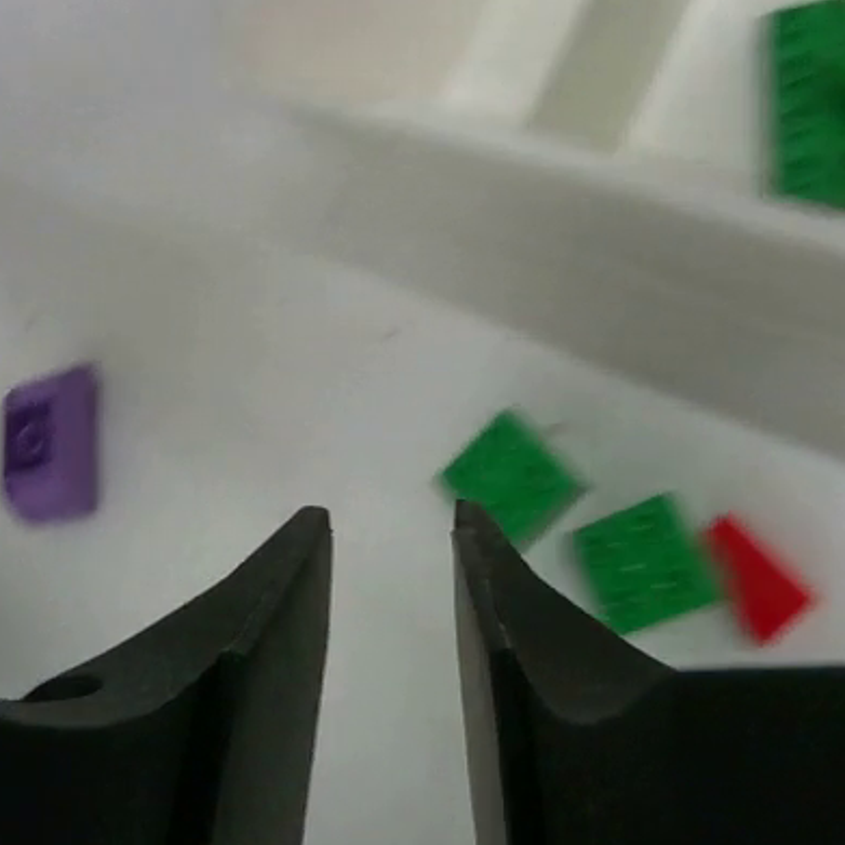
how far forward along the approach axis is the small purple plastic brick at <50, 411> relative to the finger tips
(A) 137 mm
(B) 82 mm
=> A
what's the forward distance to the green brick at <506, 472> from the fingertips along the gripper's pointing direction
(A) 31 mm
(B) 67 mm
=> B
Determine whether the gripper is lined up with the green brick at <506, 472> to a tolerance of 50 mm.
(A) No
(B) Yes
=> A
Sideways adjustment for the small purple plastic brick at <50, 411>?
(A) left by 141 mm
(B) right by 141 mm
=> A
